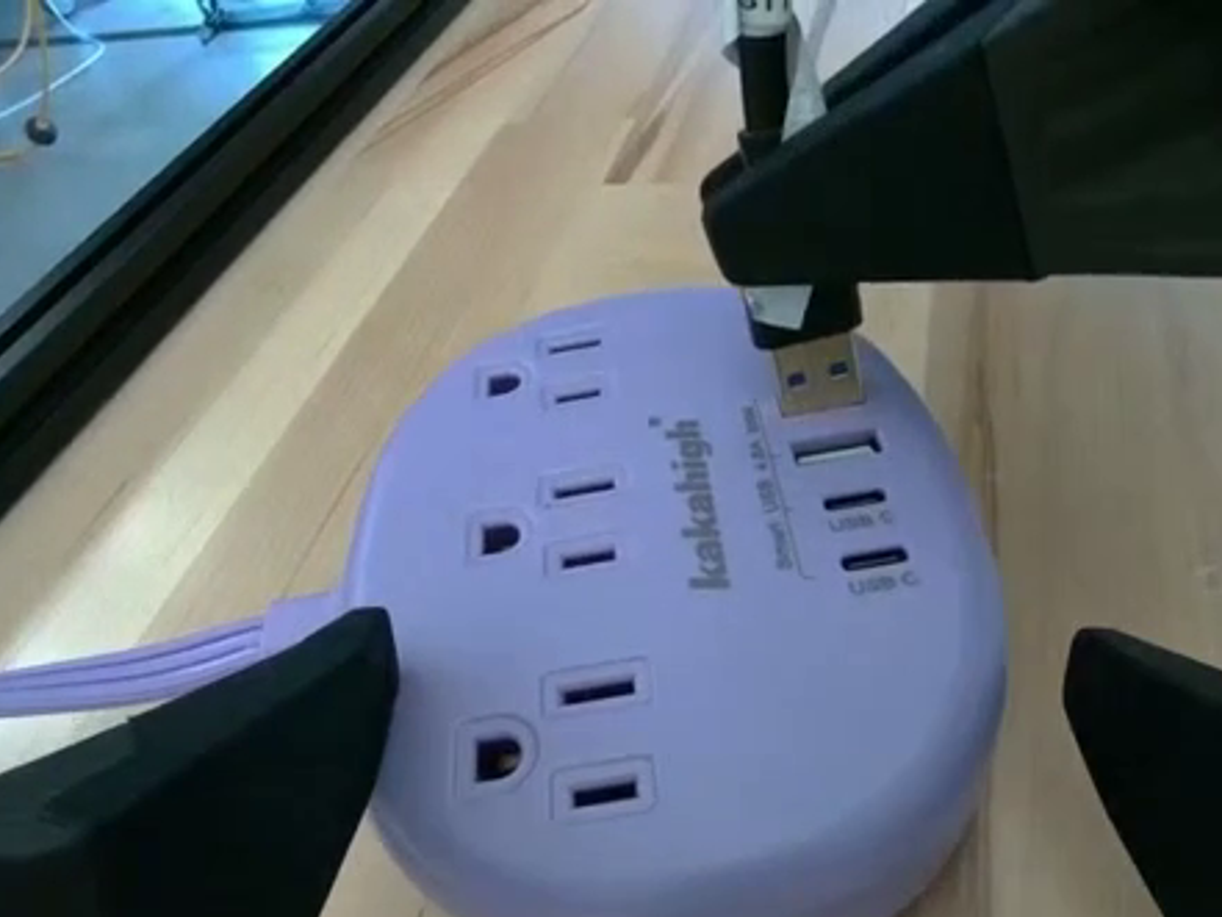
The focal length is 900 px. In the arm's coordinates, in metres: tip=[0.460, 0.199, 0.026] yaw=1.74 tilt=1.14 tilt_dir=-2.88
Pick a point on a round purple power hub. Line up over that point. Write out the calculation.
Round purple power hub: pixel (683, 580)
Spot straight below the gripper: (738, 665)
Gap right in the image ≈ -0.005 m
Gap up in the image ≈ 0.010 m
Image right, in the arm's axes = (cos(yaw), sin(yaw)) = (cos(1.74), sin(1.74)) = (-0.168, 0.986)
Image up, in the arm's axes = (-sin(yaw), cos(yaw)) = (-0.986, -0.168)
Move = gap right × image right + gap up × image up = -0.005 × (-0.168, 0.986) + 0.010 × (-0.986, -0.168) = (-0.009, -0.007) m
New position = tip + move = (0.460, 0.199) + (-0.009, -0.007) = (0.451, 0.192) m
Distance to move = √((-0.009)² + (-0.007)²) = 0.011 m
Lined up before the move (within 0.02 m)? 0.011 < 0.02, so yes
